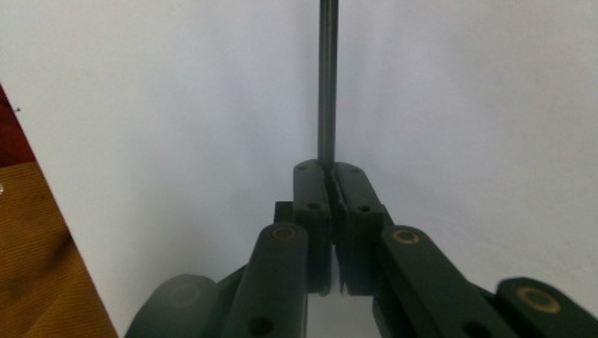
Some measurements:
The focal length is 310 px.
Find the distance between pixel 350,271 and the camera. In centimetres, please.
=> Around 7.5 centimetres
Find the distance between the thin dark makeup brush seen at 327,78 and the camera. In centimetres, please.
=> Around 8.5 centimetres
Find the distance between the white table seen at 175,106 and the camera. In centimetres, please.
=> Around 13.3 centimetres
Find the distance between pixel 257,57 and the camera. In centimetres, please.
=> Around 12.9 centimetres
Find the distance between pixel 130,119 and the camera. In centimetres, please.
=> Around 13.6 centimetres
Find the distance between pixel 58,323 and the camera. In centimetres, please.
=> Around 16.1 centimetres
